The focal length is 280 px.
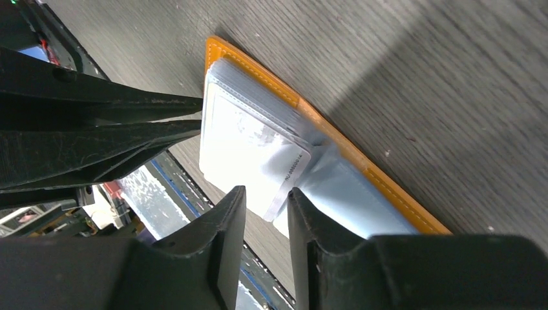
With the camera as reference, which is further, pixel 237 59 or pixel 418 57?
pixel 237 59

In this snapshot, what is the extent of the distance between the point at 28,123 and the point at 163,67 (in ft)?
0.32

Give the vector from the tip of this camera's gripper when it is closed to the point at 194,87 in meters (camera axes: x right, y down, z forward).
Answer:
(-0.049, -0.067, 0.041)

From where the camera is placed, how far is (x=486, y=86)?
79 millimetres

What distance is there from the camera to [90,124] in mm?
158

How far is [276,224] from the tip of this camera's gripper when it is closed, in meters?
0.04

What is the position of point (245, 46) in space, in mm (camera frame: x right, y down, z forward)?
(-12, -54, 135)

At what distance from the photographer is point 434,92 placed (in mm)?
89

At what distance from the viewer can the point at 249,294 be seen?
389mm

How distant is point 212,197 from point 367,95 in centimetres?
21.3

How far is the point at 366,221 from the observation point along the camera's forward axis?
126 millimetres

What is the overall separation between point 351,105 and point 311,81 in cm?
2.1

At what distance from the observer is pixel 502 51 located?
72 mm

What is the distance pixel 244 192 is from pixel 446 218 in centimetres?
8.7

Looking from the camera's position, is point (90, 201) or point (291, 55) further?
point (90, 201)

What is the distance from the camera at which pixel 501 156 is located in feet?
0.28

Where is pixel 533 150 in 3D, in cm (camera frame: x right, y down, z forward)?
(7.6, -0.2, 8.0)

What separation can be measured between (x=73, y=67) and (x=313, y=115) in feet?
1.16

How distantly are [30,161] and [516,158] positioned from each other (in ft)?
0.58

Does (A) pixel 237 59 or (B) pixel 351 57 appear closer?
(B) pixel 351 57

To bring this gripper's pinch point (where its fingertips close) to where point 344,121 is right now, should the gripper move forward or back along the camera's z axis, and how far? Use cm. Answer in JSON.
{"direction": "back", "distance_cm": 2.9}

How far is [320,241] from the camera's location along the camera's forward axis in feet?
0.25

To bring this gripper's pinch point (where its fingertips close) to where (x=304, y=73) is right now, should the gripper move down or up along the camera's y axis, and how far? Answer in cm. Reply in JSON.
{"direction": "up", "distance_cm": 5.5}

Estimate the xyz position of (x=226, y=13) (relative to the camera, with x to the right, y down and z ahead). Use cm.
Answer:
(-2.1, -6.9, 13.2)

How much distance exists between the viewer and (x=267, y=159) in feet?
0.47

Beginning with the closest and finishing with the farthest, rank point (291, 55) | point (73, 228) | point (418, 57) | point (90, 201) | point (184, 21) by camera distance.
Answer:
point (418, 57), point (291, 55), point (184, 21), point (90, 201), point (73, 228)

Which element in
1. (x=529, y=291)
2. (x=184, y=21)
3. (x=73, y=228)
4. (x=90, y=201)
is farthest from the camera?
(x=73, y=228)
